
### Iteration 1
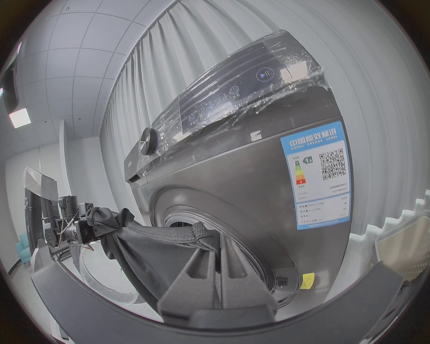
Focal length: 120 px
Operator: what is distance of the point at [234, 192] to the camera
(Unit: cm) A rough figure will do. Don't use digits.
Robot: Fifteen centimetres
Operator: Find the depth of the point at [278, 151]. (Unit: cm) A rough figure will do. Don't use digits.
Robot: Eleven centimetres

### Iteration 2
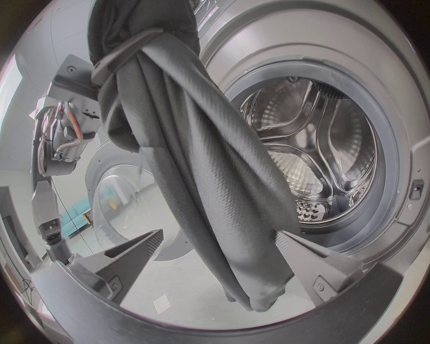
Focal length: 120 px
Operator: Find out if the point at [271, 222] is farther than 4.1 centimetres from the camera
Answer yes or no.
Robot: Yes
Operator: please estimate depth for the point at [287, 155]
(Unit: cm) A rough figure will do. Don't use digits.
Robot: Forty centimetres

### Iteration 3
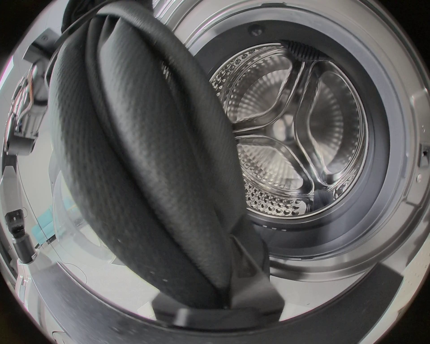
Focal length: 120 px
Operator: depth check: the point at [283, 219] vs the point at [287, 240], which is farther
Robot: The point at [283, 219]
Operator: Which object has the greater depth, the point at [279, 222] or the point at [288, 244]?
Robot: The point at [279, 222]
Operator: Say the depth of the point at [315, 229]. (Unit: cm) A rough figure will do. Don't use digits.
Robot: Thirteen centimetres

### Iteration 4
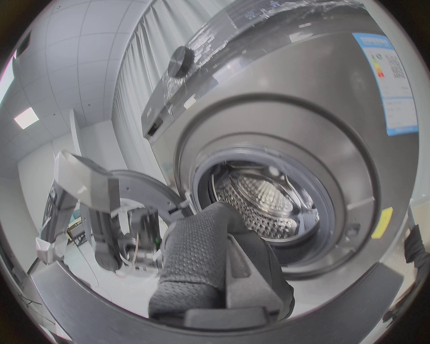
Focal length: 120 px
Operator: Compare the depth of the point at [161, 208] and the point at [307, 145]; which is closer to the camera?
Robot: The point at [307, 145]
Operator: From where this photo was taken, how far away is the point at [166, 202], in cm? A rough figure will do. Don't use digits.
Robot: Thirty-two centimetres
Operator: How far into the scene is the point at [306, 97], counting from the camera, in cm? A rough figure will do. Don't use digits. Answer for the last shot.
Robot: Nine centimetres
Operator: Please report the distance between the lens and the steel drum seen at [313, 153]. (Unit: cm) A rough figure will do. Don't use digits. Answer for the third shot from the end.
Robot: Thirty-one centimetres

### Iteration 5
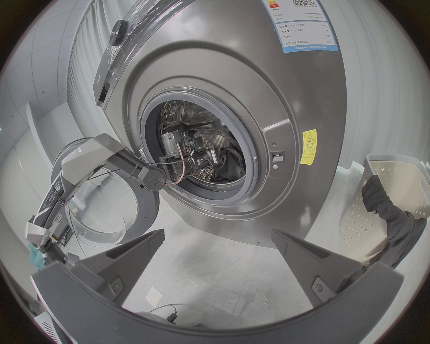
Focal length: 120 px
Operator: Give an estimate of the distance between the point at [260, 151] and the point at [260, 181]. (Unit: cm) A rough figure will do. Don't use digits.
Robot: Seven centimetres
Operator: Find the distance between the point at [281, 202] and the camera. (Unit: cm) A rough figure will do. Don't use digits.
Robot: Twenty-three centimetres
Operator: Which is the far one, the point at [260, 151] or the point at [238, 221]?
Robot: The point at [238, 221]
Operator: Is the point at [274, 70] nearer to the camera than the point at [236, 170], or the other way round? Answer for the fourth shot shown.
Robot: The point at [274, 70]
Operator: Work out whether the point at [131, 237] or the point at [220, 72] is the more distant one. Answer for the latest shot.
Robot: The point at [131, 237]
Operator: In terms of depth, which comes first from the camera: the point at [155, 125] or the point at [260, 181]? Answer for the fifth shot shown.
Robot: The point at [260, 181]
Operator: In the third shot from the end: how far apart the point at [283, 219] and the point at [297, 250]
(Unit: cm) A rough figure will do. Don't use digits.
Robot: Eight centimetres
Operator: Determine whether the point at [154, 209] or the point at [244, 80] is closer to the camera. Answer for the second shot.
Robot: The point at [244, 80]
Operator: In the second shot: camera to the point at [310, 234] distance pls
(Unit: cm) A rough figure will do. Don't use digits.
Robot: Nineteen centimetres
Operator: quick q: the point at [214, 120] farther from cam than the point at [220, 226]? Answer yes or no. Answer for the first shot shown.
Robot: No
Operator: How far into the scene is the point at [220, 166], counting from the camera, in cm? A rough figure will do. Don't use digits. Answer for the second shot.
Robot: Seven centimetres
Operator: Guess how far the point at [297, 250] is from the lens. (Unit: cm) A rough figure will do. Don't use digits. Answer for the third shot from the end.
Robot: Thirteen centimetres
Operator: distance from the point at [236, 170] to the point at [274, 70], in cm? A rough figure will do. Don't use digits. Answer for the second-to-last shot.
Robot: Forty-eight centimetres
